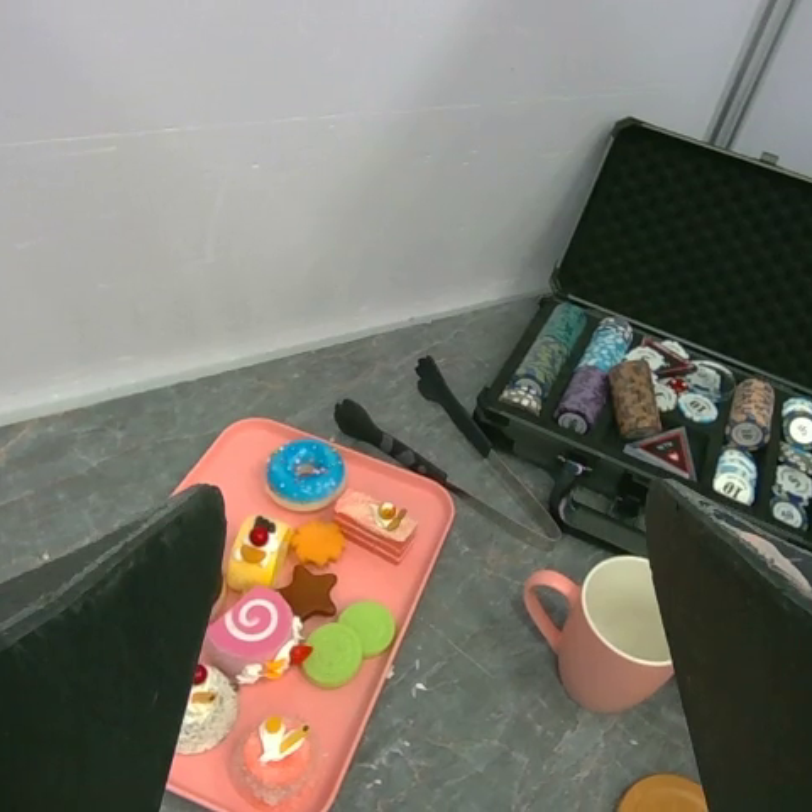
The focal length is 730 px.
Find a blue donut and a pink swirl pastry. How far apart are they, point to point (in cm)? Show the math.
Blue donut: at (307, 466), depth ≈ 62.4 cm
Pink swirl pastry: at (247, 635), depth ≈ 50.0 cm
Difference in the image plane ≈ 10.8 cm
Depth difference = 62.4 - 50.0 = 12.4 cm
Distance = √(difference in the image plane² + depth difference²) = √(10.8² + 12.4²) = 16.4 cm
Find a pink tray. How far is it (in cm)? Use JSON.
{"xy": [337, 709], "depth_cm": 50.6}
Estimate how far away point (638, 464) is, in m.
0.655
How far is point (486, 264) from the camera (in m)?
0.870
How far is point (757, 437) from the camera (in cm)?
69.9
